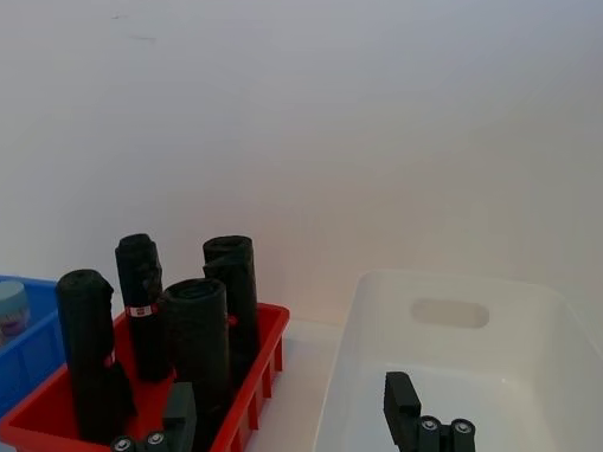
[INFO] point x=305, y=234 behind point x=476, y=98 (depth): 10 centimeters.
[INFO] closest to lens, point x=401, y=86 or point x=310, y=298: Point x=401, y=86.
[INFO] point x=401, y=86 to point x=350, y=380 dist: 31 centimeters.
